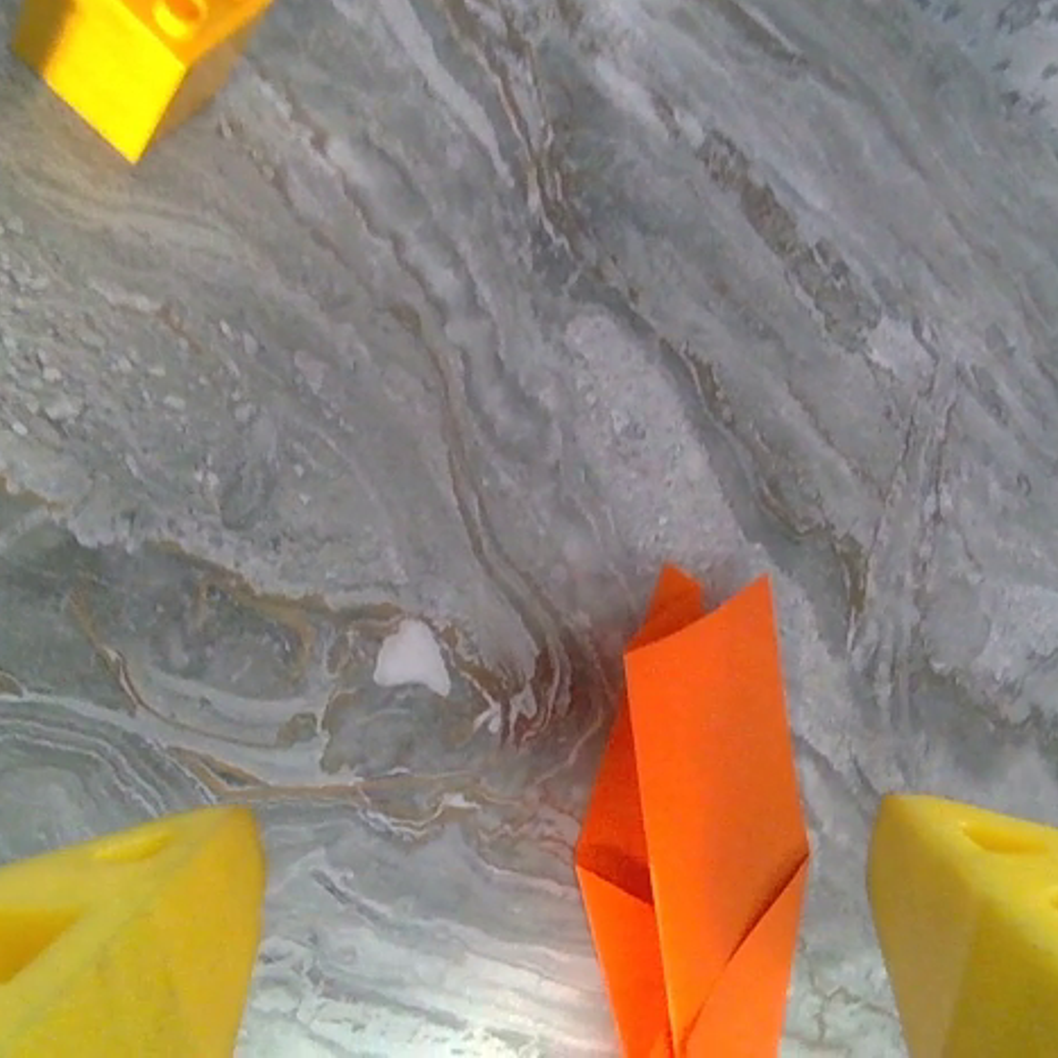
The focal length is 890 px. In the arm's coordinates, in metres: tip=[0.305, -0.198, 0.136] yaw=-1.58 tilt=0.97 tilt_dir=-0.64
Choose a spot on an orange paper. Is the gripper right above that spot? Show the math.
Orange paper: pixel (685, 900)
Spot straight below the gripper: (182, 810)
Error right in the image ≈ 0.120 m
Error up in the image ≈ -0.025 m
Image right, in the arm's axes = (cos(yaw), sin(yaw)) = (cos(-1.58), sin(-1.58)) = (-0.009, -1.000)
Image up, in the arm's axes = (-sin(yaw), cos(yaw)) = (1.000, -0.009)
Move = error right × image right + error up × image up = 0.120 × (-0.009, -1.000) + (-0.025) × (1.000, -0.009) = (-0.026, -0.120) m
Target = tip + move = (0.305, -0.198) + (-0.026, -0.120) = (0.279, -0.318) m
Distance to move = √((-0.026)² + (-0.120)²) = 0.123 m
Lined up (within 0.02 m)? 0.123 ≥ 0.02, so no
